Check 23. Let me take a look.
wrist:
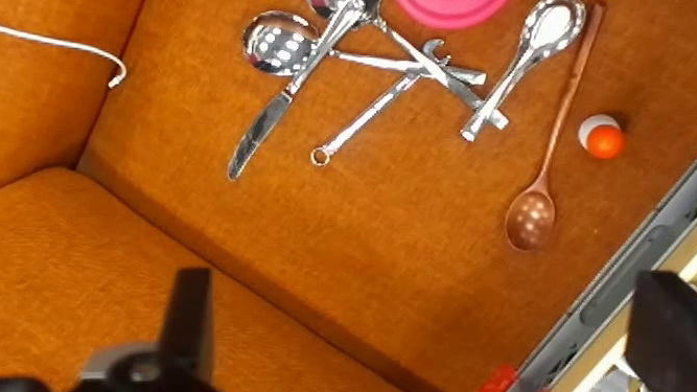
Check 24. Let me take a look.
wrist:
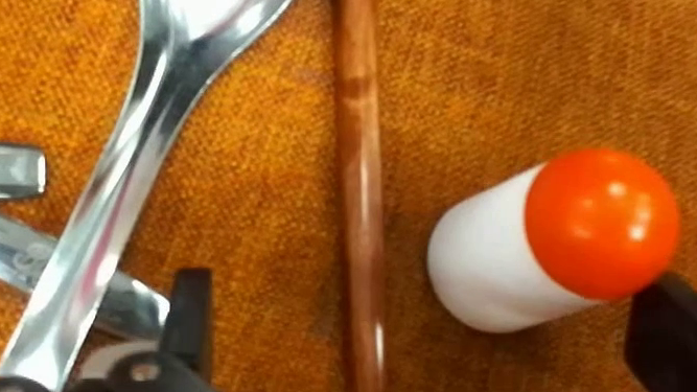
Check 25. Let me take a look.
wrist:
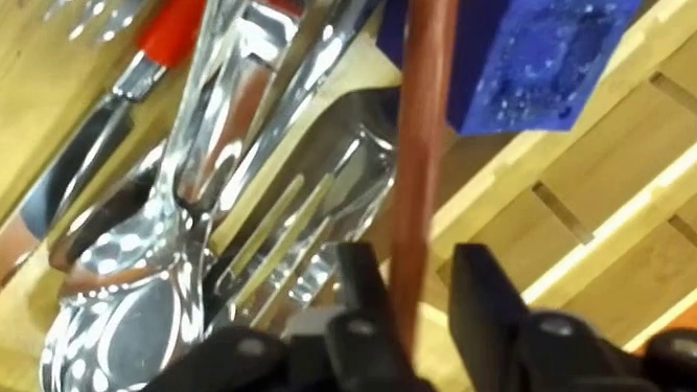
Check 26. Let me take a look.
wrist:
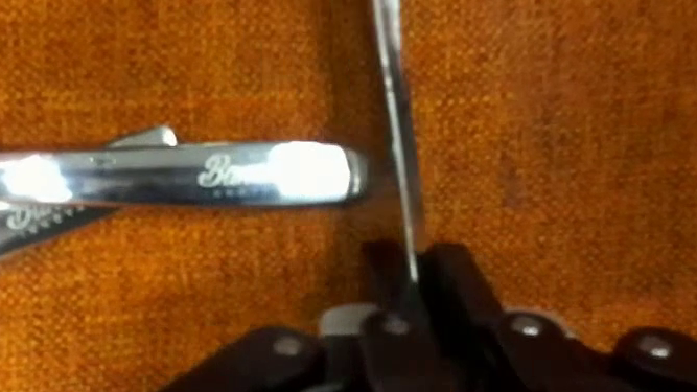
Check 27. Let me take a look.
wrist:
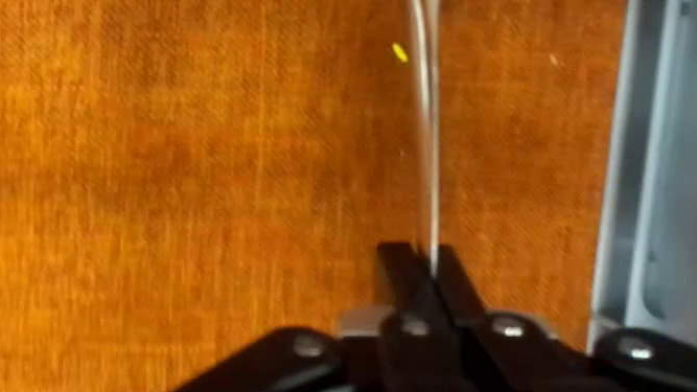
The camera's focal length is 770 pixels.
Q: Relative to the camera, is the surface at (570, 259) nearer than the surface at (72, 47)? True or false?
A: False
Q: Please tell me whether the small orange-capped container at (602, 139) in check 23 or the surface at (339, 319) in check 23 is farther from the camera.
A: The surface at (339, 319) in check 23 is deeper.
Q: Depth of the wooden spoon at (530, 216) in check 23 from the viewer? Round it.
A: Maybe 75 cm.
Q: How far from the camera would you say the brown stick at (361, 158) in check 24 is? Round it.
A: 19 cm, roughly.
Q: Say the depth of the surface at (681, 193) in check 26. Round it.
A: I'd say 18 cm.
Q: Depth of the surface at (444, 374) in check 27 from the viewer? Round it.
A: The depth is 11 cm.
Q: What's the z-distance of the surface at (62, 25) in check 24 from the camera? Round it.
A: Approximately 19 cm.
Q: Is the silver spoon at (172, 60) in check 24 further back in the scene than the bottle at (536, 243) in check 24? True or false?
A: True
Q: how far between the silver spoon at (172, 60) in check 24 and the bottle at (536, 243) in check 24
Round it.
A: Estimated: 10 cm.
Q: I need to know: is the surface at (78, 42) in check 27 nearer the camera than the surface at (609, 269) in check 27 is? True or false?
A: True
